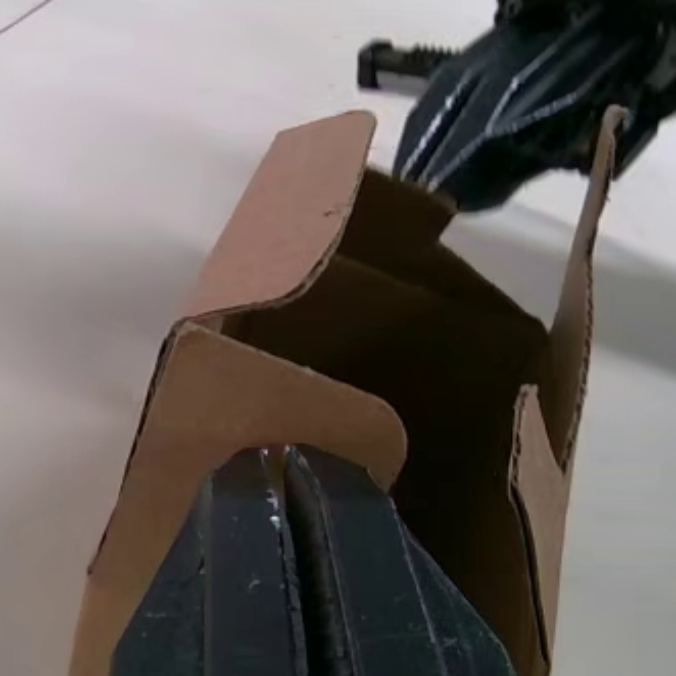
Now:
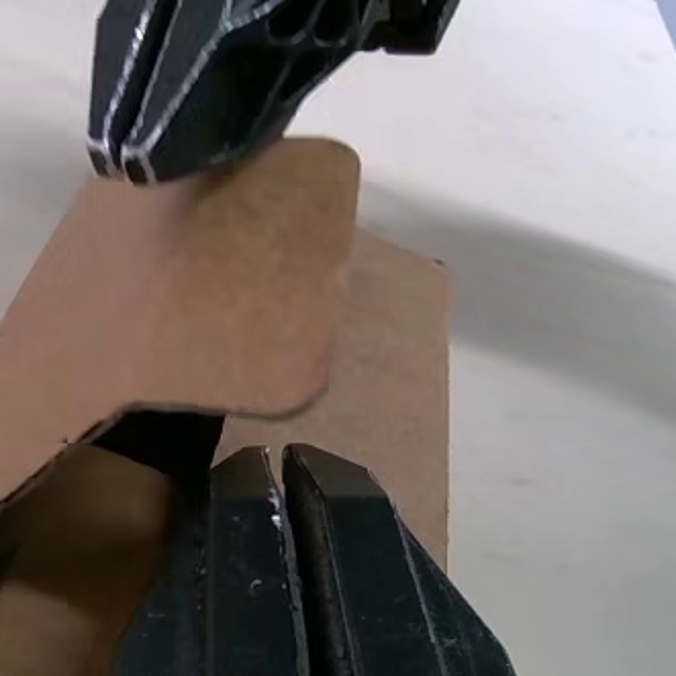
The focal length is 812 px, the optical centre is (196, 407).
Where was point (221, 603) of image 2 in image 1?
on the gripper
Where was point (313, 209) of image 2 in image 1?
moved
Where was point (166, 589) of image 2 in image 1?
on the gripper
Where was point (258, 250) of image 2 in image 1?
moved
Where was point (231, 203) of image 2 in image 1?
moved
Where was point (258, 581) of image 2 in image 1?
on the gripper
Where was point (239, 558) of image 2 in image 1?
on the gripper
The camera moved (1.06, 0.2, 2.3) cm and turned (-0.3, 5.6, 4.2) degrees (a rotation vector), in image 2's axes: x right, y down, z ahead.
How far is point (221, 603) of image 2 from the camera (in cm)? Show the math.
Same point in image 1: it moves with the camera, so can't triangulate
Depth by eye ≈ 6.5 cm
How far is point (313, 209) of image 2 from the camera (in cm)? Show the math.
Same point in image 1: it moved, so can't triangulate
Depth by eye ≈ 9.7 cm
